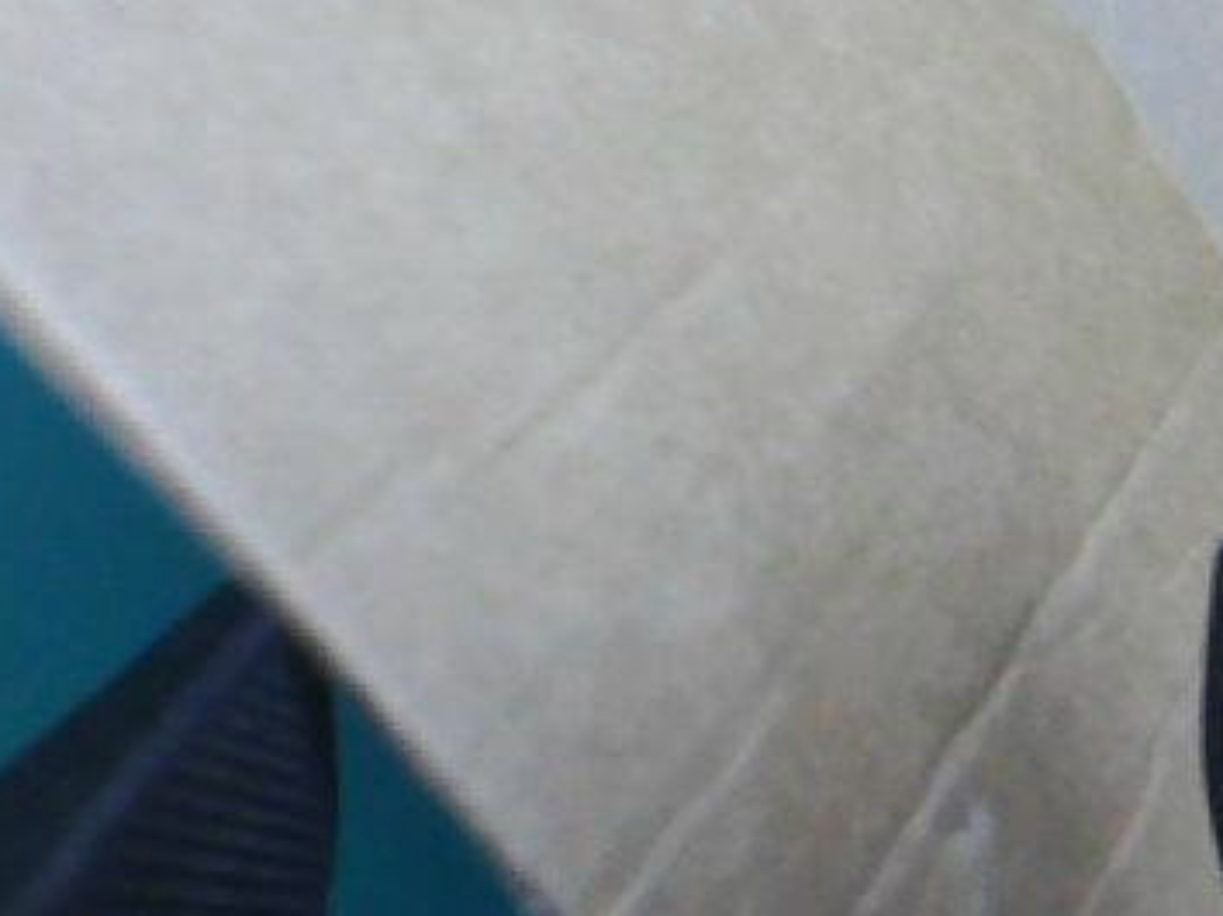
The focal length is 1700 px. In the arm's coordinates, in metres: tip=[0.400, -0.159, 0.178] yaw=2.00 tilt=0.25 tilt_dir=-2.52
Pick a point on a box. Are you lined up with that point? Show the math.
Box: at (627, 281)
Spot straight below the gripper: (770, 660)
Offset right in the picture ~ -0.010 m
Offset up in the picture ~ 0.027 m
Picture right, in the arm's axes = (cos(yaw), sin(yaw)) = (cos(2.00), sin(2.00)) = (-0.416, 0.909)
Picture up, in the arm's axes = (-sin(yaw), cos(yaw)) = (-0.909, -0.416)
Move = offset right * picture right + offset up * picture up = -0.010 * (-0.416, 0.909) + 0.027 * (-0.909, -0.416) = (-0.020, -0.020) m
New position = tip + move = (0.400, -0.159) + (-0.020, -0.020) = (0.380, -0.179) m
Distance to move = sqrt((-0.020)**2 + (-0.020)**2) = 0.028 m
Lined up (within 0.02 m)? 0.028 >= 0.02, so no
